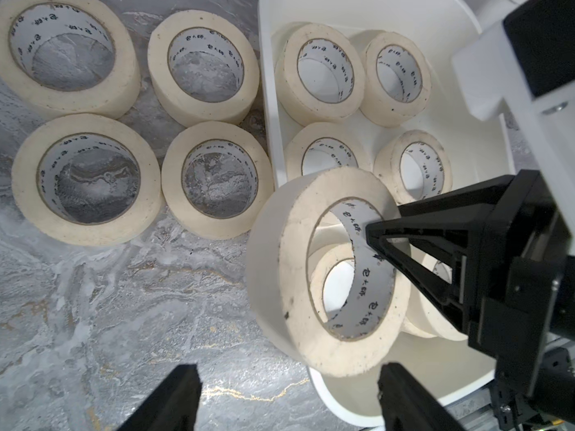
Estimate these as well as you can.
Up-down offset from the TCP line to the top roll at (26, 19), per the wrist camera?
Approximately 13.2 cm up.
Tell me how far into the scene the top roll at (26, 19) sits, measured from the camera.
Depth: 24.9 cm.
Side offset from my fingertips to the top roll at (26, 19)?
For the top roll at (26, 19): 23.9 cm left.
